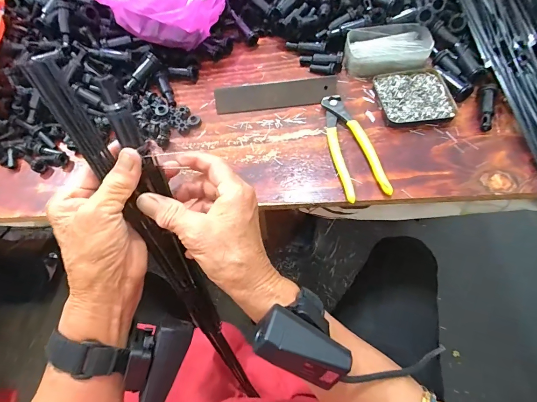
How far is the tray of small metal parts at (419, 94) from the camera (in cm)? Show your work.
Edge pixels: (376, 97), (453, 97)
Physical size across the line of sight ≈ 11.0 cm
Apparent size = 453 - 376 = 77 px
Focal length ≈ 320 px
Depth = focal length * physical size / apparent size = 320 * 11.0 / 77 = 45.7 cm
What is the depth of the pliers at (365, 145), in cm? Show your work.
Edge pixels: (320, 102), (355, 199)
Physical size across the line of sight ≈ 13.6 cm
Apparent size = sqrt((355 - 320)^2 + (199 - 102)^2) = 103 px
Depth = focal length * physical size / apparent size = 320 * 13.6 / 103 = 42.3 cm
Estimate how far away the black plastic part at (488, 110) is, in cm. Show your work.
Edge pixels: (488, 83), (488, 131)
Physical size across the line of sight ≈ 6.5 cm
Apparent size = 131 - 83 = 48 px
Depth = focal length * physical size / apparent size = 320 * 6.5 / 48 = 43.3 cm
